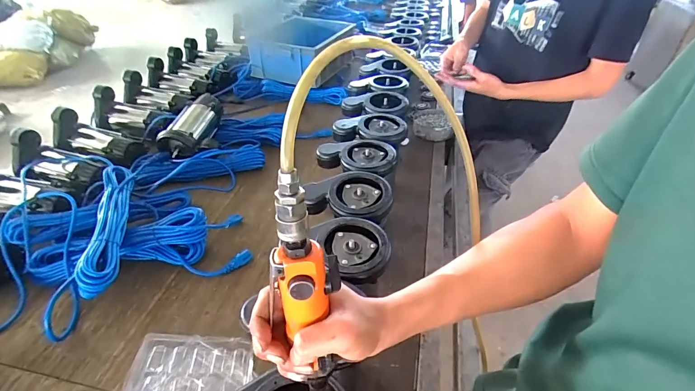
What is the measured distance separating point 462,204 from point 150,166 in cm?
83.8

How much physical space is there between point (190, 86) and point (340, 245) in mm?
1073

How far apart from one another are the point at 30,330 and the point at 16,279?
0.390ft

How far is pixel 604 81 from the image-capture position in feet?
2.921

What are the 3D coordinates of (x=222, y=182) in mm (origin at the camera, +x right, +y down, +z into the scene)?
(-355, -36, 1003)

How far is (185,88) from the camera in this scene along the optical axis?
1.353 metres

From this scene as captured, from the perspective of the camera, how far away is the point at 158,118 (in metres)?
1.116

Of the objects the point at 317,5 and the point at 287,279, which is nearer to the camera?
the point at 287,279

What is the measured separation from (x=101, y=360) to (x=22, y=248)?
326 millimetres

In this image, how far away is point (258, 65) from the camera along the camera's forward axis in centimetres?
139.8

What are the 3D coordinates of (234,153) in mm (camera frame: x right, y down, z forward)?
(-316, -118, 989)

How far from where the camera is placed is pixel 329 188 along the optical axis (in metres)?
0.650

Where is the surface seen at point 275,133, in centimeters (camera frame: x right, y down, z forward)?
(-22.8, -19.5, 112.0)

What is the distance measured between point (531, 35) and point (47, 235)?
126.9cm

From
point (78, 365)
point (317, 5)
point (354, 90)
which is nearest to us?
point (78, 365)

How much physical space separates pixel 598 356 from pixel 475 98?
894mm

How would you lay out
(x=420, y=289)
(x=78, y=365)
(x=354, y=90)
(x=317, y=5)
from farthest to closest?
(x=317, y=5) > (x=354, y=90) > (x=78, y=365) > (x=420, y=289)

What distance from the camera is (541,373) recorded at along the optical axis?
1.112 feet

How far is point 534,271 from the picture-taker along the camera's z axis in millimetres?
356

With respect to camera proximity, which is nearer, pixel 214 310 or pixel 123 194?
pixel 214 310

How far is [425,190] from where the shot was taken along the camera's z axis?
3.145 feet

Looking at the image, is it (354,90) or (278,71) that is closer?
(354,90)

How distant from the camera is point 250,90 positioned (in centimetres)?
141.4
